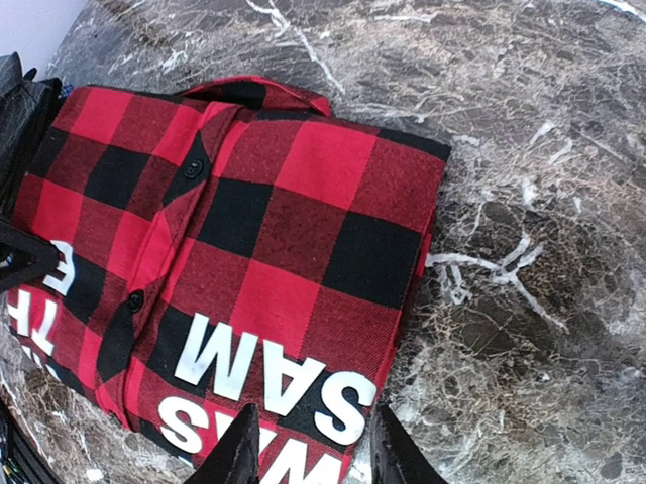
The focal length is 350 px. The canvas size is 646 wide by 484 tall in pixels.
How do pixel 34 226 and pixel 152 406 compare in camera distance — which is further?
pixel 34 226

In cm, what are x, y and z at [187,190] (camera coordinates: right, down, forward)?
(-7.3, -3.0, 18.8)

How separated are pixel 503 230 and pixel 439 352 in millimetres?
73

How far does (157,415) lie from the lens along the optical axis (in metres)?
0.162

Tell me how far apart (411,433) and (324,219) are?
0.401 feet

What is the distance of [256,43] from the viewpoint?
9.94 inches

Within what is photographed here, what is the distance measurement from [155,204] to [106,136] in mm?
68

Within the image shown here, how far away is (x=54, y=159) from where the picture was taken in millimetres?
192

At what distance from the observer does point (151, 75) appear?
0.294m

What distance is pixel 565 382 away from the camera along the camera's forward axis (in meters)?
0.138

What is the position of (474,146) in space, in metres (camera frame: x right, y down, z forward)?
(0.093, -0.055, 0.179)

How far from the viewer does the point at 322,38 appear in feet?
0.758

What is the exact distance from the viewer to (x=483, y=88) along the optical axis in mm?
183

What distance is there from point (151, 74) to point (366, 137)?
0.256 metres

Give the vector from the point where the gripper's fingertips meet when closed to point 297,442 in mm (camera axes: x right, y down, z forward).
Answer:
(-9, 49, 61)

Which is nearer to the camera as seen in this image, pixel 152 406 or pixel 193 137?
pixel 152 406

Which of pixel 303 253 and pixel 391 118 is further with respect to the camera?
pixel 391 118

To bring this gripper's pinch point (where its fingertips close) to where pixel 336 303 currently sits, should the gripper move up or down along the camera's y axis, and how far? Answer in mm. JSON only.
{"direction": "up", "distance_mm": 24}

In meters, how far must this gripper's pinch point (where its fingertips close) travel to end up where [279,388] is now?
0.070

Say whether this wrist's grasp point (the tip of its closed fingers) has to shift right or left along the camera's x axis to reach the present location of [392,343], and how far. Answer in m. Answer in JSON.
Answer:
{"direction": "right", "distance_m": 0.036}

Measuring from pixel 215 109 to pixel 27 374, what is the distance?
0.369 metres

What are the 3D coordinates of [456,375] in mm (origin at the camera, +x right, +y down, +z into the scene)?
(74, 69, 159)

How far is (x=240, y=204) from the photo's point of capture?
179 mm

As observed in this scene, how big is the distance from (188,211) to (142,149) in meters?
0.057

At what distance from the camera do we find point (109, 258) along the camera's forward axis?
0.602 ft
